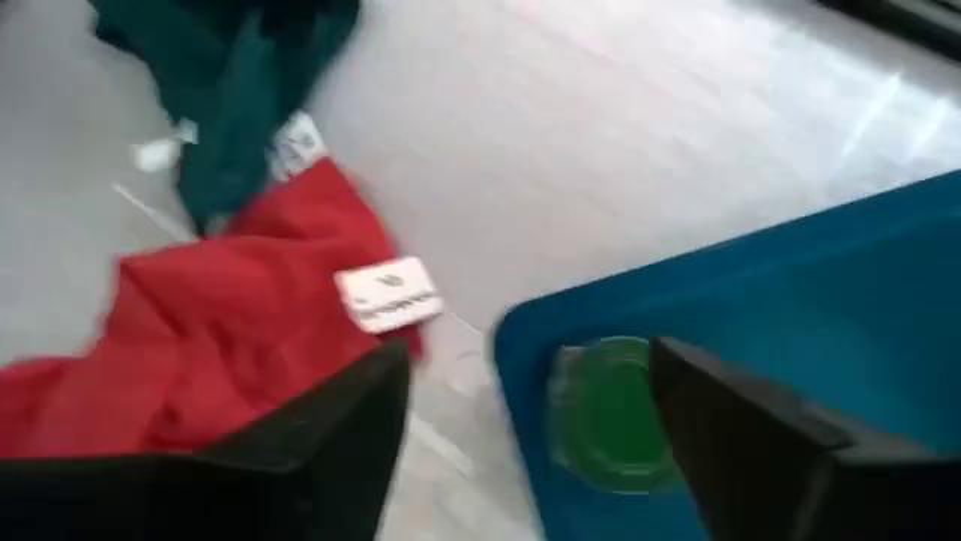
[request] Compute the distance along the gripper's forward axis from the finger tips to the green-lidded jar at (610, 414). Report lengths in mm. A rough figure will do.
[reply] 25
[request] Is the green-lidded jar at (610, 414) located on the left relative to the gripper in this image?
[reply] No
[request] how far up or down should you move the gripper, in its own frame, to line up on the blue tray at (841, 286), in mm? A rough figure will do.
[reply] down 37
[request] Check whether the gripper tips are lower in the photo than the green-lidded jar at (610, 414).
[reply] No
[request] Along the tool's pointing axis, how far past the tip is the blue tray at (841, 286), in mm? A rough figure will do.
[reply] 131
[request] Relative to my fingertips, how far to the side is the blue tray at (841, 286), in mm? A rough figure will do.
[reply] right 166
